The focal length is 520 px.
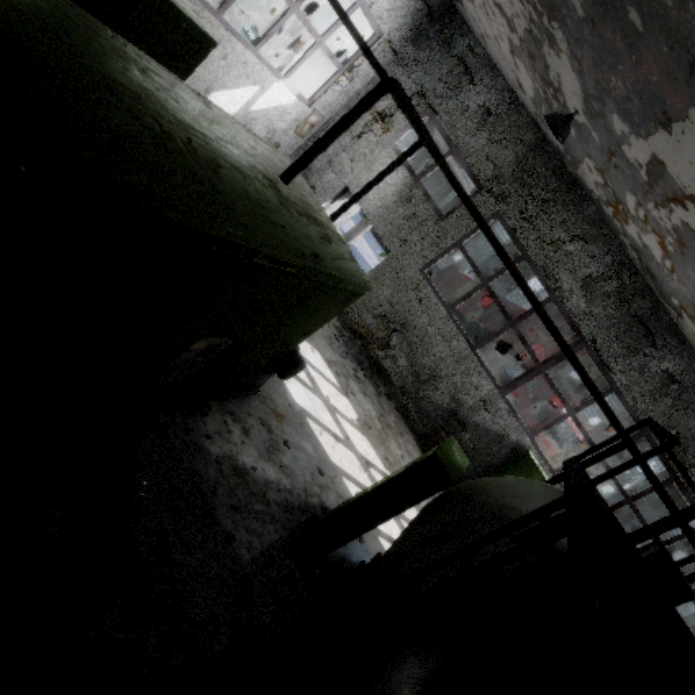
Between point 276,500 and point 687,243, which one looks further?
point 687,243

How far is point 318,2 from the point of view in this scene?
14905 millimetres

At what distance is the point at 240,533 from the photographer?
6524 millimetres

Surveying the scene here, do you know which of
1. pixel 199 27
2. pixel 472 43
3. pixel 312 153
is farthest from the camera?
pixel 472 43

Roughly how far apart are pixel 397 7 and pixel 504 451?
1118cm

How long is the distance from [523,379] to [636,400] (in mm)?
2700

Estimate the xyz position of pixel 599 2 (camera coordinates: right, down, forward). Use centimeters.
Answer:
(297, -401, 670)

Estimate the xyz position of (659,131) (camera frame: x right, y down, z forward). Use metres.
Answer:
(4.07, -2.76, 7.16)

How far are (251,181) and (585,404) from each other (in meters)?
11.0

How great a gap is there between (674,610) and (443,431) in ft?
32.4

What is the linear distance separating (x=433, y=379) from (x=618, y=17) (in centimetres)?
932

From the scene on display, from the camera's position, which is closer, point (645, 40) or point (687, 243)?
point (645, 40)

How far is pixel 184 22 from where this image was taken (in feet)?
23.2

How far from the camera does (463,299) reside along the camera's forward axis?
1425 cm

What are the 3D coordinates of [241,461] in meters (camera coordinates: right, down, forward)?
(-1.54, 1.68, 7.49)

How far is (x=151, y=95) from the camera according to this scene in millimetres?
4288

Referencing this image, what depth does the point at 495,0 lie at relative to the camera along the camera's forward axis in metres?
10.7

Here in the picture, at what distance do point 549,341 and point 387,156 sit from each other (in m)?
10.2

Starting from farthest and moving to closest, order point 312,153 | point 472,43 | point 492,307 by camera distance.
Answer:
point 492,307 → point 472,43 → point 312,153

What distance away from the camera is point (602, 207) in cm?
1245

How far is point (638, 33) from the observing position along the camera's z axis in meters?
6.22

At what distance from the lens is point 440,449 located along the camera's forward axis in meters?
6.94

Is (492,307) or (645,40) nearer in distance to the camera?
(645,40)
